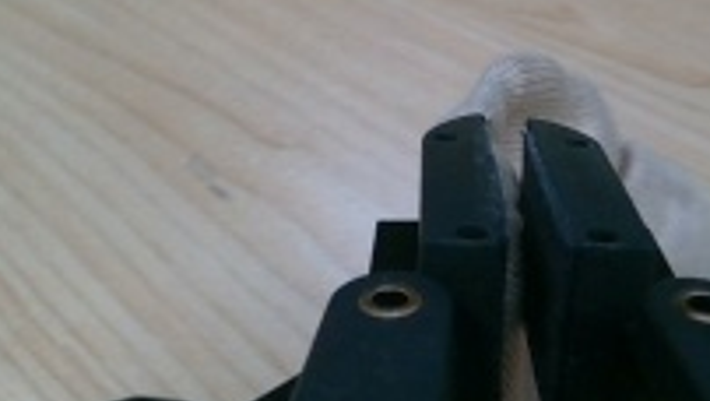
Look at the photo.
Compare the depth of the spot at (x=550, y=269) and the spot at (x=279, y=272). Which is farther?

spot at (x=279, y=272)

Please identify which of the spot at (x=395, y=342) and the spot at (x=641, y=68) is nearest the camera.

spot at (x=395, y=342)

What's the depth to the spot at (x=205, y=374)? (in m) Number only.

0.178

What's the camera depth reading for the spot at (x=40, y=276)? (in m) Number only.

0.197

what is distance of the spot at (x=43, y=244) to the camera
(in m) Number only.

0.202

